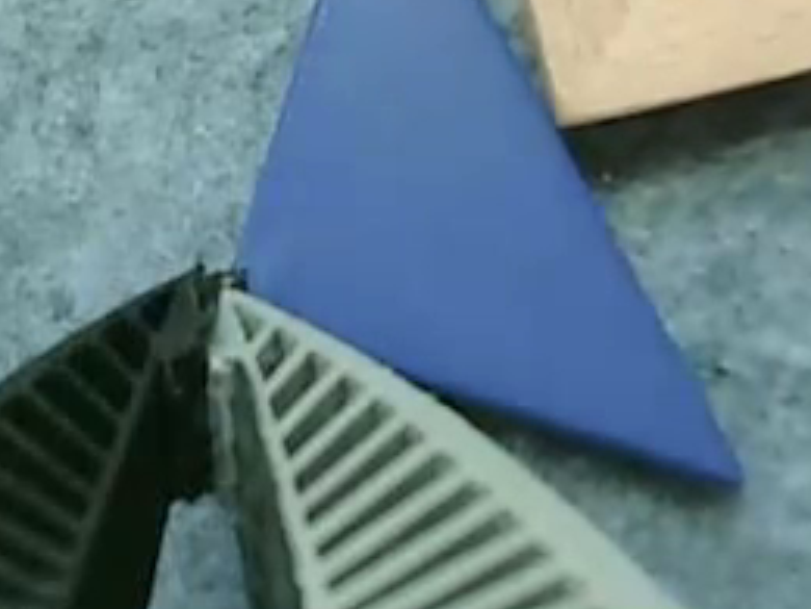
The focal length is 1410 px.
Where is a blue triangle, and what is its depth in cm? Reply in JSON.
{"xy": [425, 223], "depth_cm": 12.5}
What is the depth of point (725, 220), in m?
0.129
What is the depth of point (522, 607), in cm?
8.6
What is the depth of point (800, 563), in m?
0.126
